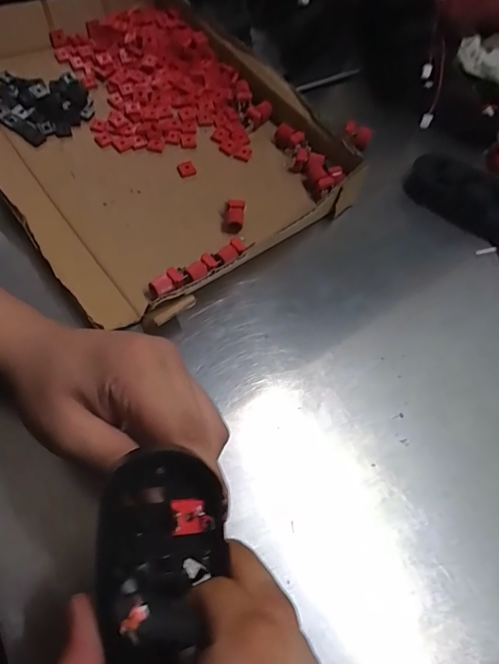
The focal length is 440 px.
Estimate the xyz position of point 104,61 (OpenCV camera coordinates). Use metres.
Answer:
(-0.145, -0.253, 0.444)

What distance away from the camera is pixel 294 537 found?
262mm

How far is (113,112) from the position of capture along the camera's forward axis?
41.7 centimetres

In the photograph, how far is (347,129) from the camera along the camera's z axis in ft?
1.501

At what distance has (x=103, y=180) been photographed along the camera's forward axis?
372 mm

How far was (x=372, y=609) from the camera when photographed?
253 millimetres

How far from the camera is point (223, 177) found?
1.336ft

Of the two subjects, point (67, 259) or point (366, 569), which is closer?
point (366, 569)

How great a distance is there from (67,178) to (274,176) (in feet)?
0.584

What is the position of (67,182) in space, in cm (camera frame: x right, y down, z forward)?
(-15.4, -12.0, 36.3)

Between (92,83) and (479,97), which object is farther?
(479,97)

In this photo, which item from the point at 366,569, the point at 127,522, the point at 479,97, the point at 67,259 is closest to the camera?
the point at 127,522

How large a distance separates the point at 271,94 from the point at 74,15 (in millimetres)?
220

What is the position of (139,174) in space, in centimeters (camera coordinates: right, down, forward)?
(-9.9, -12.9, 38.6)

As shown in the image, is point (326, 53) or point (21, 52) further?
point (326, 53)

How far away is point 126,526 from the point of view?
0.156 metres

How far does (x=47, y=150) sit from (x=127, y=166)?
7.2cm

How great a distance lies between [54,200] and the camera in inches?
13.89

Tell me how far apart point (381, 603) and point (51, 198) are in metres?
0.369

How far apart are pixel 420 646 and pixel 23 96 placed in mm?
511

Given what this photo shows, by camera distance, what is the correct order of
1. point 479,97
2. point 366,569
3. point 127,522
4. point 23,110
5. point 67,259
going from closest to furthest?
point 127,522 → point 366,569 → point 67,259 → point 23,110 → point 479,97

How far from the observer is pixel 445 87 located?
49.9 cm

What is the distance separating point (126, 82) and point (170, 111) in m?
0.052
